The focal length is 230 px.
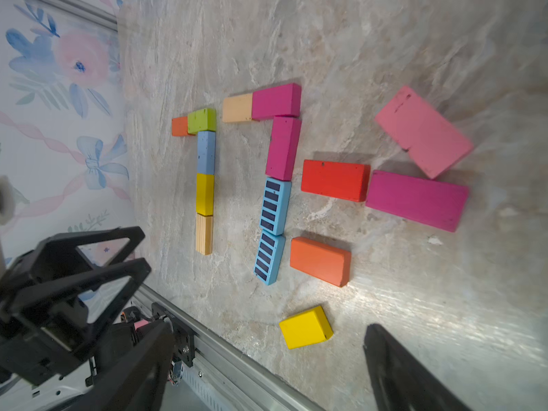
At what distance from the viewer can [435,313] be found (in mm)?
175

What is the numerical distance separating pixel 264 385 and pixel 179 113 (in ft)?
1.43

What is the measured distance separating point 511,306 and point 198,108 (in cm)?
42.1

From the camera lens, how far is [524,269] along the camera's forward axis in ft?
0.47

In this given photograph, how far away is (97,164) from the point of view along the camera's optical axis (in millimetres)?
672

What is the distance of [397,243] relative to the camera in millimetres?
190

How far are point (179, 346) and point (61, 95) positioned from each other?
684mm

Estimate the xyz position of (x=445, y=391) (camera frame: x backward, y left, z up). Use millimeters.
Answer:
(-60, -45, -45)

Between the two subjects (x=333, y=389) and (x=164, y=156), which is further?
(x=164, y=156)

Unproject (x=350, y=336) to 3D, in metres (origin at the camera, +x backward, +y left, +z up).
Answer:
(-0.224, -0.074, -0.118)

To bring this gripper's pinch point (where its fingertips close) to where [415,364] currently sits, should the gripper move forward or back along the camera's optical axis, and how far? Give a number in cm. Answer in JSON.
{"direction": "back", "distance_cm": 2.7}

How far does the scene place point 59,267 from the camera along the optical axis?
222 mm

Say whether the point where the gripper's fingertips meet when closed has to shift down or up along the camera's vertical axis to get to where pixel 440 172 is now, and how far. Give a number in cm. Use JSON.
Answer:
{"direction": "up", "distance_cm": 7.2}

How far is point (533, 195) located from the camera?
138mm

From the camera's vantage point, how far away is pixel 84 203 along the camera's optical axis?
0.65 m

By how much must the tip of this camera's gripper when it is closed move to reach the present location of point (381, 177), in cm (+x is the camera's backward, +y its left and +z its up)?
(-8.5, -8.4, 7.1)

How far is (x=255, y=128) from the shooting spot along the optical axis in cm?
29.6

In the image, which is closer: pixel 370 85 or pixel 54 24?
pixel 370 85

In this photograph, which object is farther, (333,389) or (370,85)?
(333,389)

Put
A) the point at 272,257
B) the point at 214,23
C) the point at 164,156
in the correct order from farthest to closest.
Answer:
the point at 164,156 > the point at 214,23 > the point at 272,257

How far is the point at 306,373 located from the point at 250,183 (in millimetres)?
222

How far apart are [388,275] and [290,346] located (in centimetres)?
13.7

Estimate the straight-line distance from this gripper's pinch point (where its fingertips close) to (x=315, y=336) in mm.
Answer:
163

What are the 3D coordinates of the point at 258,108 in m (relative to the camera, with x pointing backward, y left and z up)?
(-0.269, 0.019, 0.106)

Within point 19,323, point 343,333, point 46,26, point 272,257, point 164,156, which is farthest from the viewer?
point 46,26

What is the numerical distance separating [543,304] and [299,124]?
8.56 inches

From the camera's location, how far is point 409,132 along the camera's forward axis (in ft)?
0.54
